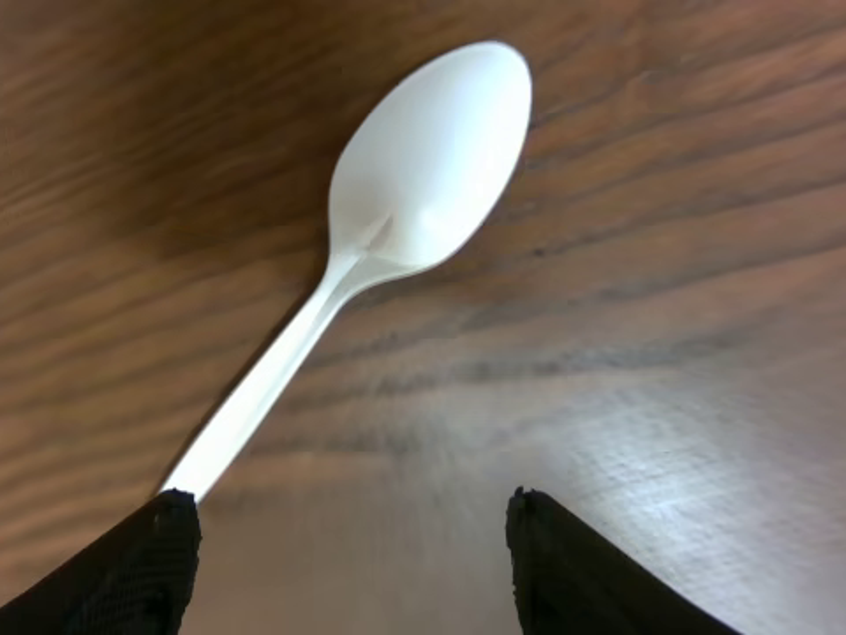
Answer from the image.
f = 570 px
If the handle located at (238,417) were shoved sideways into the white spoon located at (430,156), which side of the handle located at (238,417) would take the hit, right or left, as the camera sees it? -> Right
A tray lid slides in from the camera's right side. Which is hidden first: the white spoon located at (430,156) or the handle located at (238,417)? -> The white spoon
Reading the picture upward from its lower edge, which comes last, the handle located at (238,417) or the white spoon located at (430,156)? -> The white spoon
